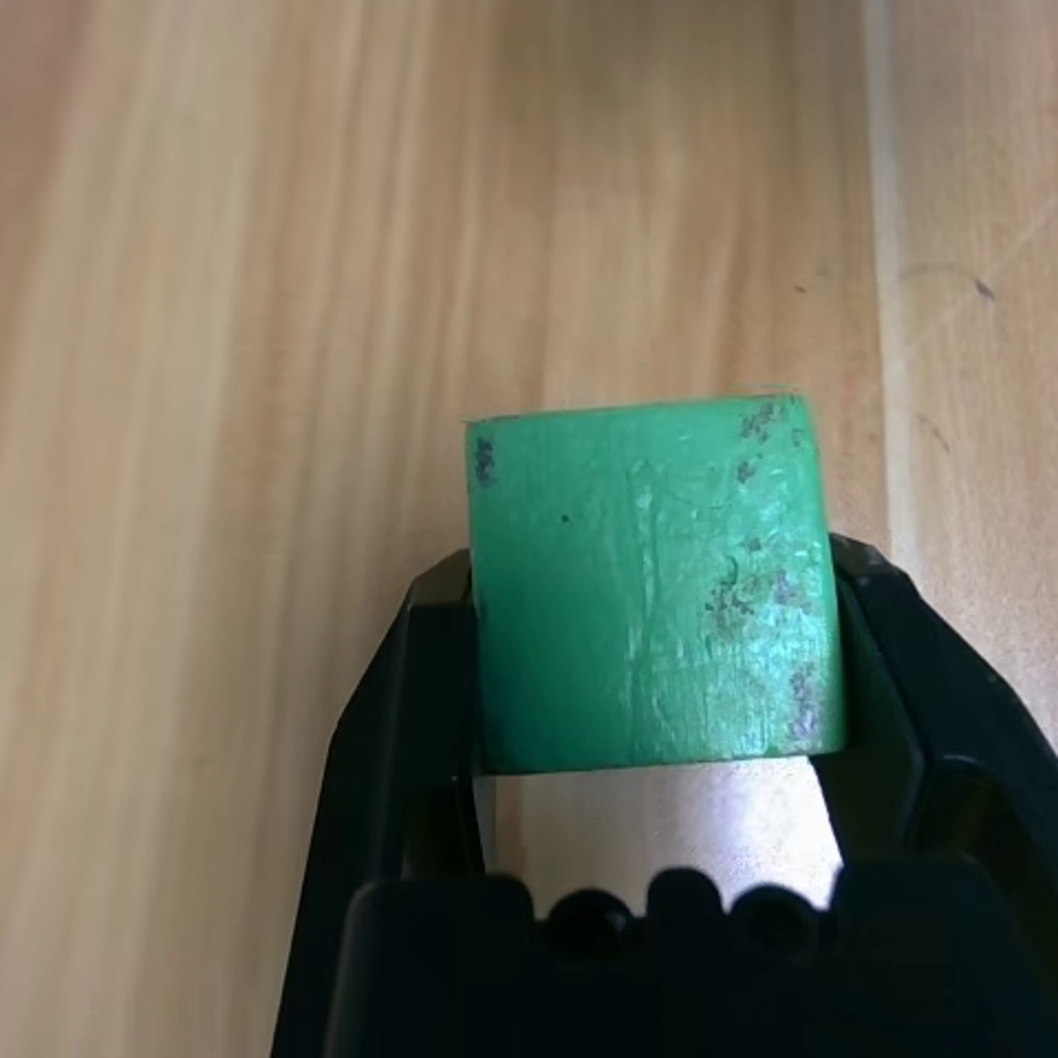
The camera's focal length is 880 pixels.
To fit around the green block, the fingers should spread 1.6 inches.
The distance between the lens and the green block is 3.9 inches.
